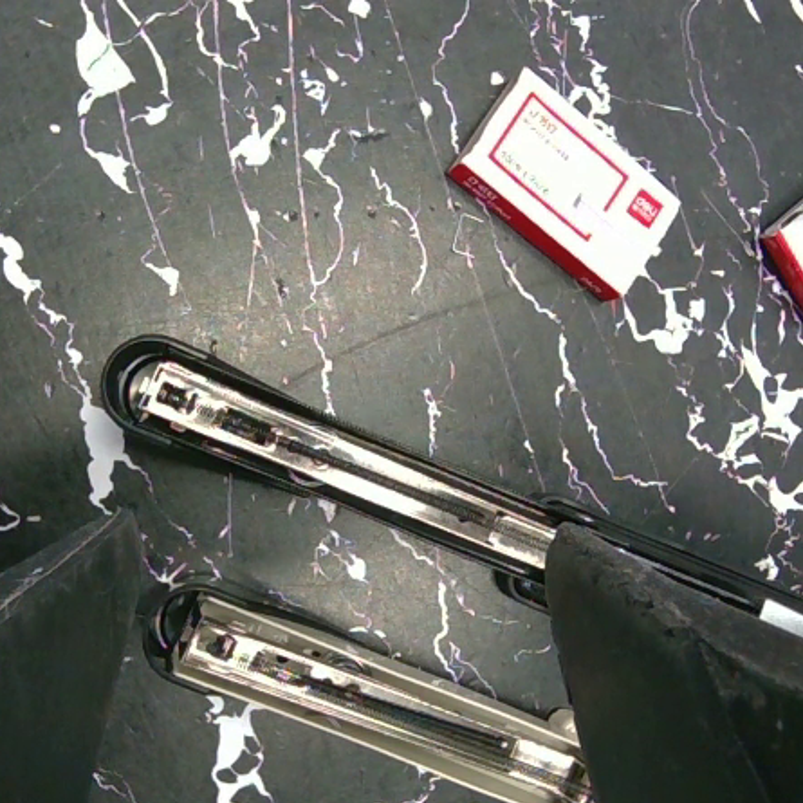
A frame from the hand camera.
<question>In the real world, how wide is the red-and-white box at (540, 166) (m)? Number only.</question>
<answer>0.04</answer>
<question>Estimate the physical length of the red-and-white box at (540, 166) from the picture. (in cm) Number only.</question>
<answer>7</answer>
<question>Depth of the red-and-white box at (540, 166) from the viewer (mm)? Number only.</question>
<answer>242</answer>
